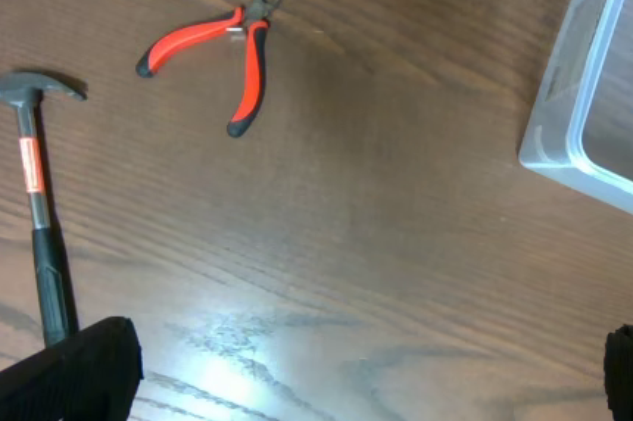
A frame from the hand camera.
Operator: Horizontally in the photo, is the path from the hammer at [19, 89] to the pliers at [248, 18] to the right or to the left?
Robot: Right
Operator: Will moving the gripper forward by 170 millimeters undershoot the pliers at [248, 18] at the fingertips?
Robot: Yes
Operator: To be placed on the hammer at [19, 89], does the pliers at [248, 18] have to go down or up in the frame?
Robot: Down
Operator: After a forward step of 400 millimeters, would the gripper's fingertips sit beyond the hammer at [19, 89]?
Robot: Yes
